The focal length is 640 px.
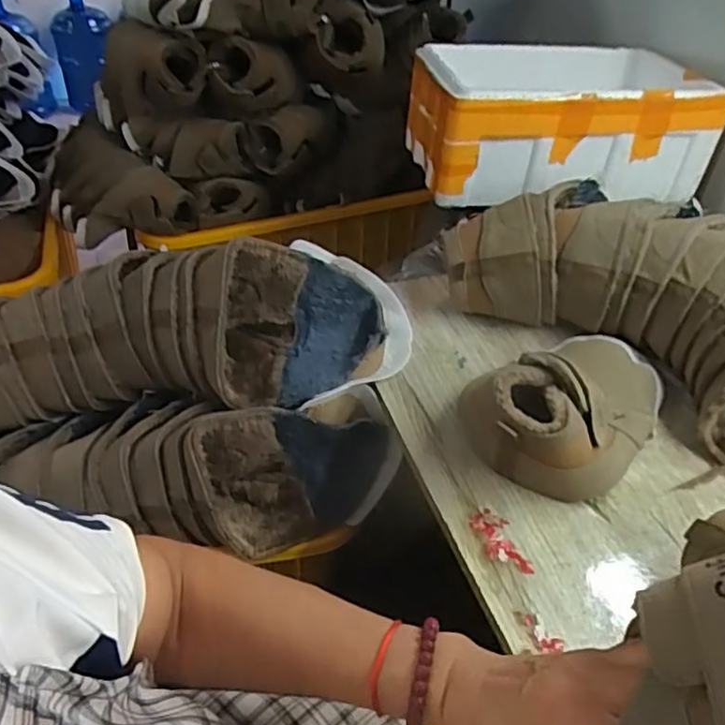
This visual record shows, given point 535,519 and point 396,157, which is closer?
point 535,519

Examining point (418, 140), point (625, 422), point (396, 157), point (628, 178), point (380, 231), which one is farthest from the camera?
point (380, 231)

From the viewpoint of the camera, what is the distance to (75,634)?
257 mm

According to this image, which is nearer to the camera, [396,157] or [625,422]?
[625,422]

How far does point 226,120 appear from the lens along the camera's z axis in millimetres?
1289

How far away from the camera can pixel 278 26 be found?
1143mm

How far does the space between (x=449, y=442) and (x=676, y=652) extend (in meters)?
0.402

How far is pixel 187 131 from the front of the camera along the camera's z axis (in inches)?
49.20

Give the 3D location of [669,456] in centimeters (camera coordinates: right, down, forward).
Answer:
(30.9, 9.6, 66.5)

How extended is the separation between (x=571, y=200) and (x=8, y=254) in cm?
107.7

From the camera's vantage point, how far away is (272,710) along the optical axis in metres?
0.452

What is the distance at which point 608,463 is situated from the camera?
0.600 meters

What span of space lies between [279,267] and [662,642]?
1.807 feet

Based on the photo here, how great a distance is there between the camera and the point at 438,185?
970mm

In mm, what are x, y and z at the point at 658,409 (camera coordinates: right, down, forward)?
(316, 51, 707)

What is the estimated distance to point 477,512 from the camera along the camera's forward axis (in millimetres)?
603

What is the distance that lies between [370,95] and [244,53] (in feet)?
0.928

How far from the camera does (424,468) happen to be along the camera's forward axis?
0.643 metres

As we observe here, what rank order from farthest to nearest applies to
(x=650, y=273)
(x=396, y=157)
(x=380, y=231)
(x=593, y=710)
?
(x=380, y=231)
(x=396, y=157)
(x=650, y=273)
(x=593, y=710)

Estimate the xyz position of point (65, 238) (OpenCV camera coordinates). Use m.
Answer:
(-0.668, -0.279, 1.402)

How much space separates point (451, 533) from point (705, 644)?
335 mm

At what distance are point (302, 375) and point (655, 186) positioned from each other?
2.139 ft

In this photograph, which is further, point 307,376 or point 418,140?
point 418,140
